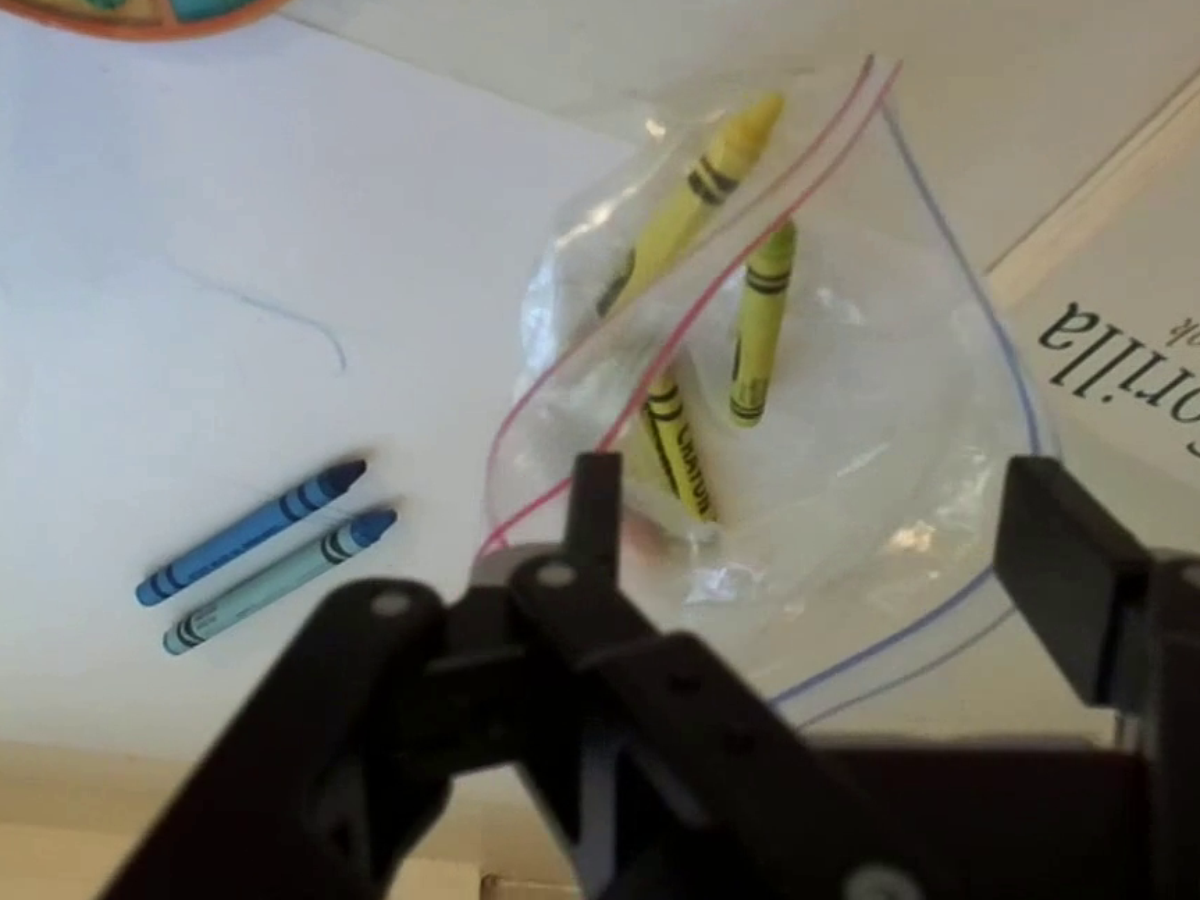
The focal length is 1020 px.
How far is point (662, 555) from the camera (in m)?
0.28
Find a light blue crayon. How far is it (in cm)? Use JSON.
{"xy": [282, 580], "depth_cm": 28.4}
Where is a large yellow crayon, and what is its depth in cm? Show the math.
Pixel: (690, 206)
Endpoints: (608, 312), (778, 93)
Size in the image = √((778 − 608)² + (312 − 93)²) = 277 px
True size ≈ 6.0 cm
Distance from the camera = focal length × true size / size in the image = 1020 × 6.0 / 277 = 22.1 cm
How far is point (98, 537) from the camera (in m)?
0.28
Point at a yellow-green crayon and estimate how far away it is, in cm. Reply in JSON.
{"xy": [761, 323], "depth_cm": 22.6}
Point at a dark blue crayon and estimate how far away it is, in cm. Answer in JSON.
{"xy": [255, 530], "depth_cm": 26.7}
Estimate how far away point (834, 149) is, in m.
0.21
